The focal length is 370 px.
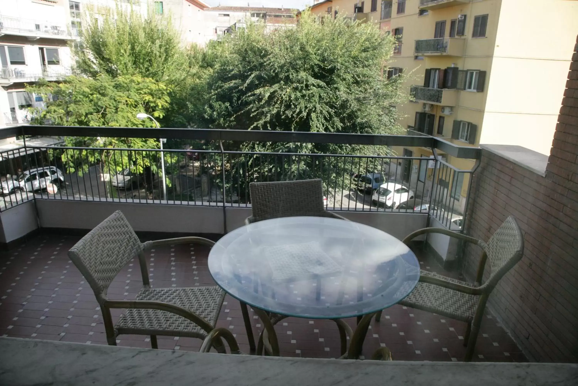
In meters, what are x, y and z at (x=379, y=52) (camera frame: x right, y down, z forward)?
(3.16, -4.90, 12.91)

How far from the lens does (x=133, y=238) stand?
2154 mm

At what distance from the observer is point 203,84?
13.5 metres

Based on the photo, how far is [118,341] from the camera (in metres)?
2.35

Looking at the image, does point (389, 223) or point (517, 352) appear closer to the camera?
point (517, 352)

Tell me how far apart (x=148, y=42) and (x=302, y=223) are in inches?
572

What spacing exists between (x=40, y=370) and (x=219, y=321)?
201 cm

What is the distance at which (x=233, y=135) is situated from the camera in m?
3.57

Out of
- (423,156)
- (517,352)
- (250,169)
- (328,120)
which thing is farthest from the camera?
(328,120)

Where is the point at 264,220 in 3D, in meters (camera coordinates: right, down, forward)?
(-0.17, 0.19, 2.53)

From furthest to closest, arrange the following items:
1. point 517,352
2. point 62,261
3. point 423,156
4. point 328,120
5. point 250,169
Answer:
point 328,120 → point 250,169 → point 423,156 → point 62,261 → point 517,352

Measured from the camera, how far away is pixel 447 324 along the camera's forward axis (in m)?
2.65

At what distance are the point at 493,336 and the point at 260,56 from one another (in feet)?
37.3

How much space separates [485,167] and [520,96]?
12.3 meters

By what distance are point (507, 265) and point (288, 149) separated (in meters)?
9.86

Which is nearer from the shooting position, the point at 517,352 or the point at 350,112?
the point at 517,352

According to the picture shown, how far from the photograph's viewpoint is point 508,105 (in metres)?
13.0

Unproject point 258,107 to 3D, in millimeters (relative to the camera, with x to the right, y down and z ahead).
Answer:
(-989, -2762, 11867)

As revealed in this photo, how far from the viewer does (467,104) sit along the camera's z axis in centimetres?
1395

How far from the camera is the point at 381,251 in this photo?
2.08 metres

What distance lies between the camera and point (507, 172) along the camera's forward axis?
8.95 feet

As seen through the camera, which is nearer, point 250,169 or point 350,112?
point 250,169

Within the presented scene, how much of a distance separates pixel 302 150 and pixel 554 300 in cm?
951
